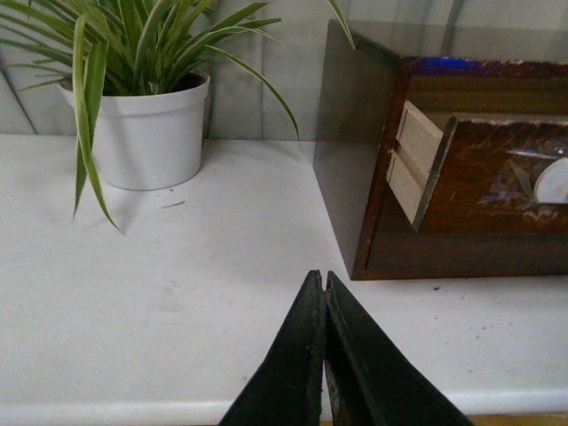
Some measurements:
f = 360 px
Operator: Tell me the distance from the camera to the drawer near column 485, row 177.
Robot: 19.0 cm
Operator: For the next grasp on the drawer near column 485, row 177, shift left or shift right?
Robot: Right
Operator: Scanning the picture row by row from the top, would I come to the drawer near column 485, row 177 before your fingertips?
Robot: Yes
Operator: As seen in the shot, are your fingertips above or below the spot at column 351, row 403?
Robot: Above
